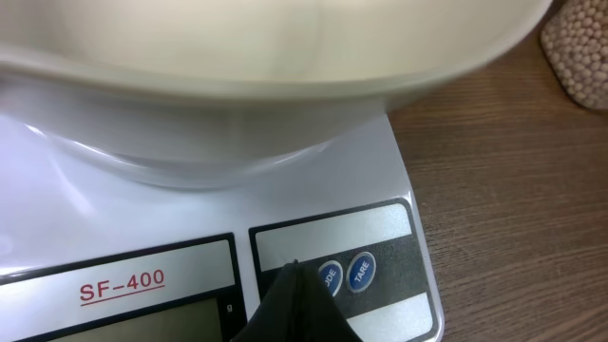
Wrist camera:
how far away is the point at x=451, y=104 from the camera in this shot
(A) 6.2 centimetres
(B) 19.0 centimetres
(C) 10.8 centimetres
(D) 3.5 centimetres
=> B
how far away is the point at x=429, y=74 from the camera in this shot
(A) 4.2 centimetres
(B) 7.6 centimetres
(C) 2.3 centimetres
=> A
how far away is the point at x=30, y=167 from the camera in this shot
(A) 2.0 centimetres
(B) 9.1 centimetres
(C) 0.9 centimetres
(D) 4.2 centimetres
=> B
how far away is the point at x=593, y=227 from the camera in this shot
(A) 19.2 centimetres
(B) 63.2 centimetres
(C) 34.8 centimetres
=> A
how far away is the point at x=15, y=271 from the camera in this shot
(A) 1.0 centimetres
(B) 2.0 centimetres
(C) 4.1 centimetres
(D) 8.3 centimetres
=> D
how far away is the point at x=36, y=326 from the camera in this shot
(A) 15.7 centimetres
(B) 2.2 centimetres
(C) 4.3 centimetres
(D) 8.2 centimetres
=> D
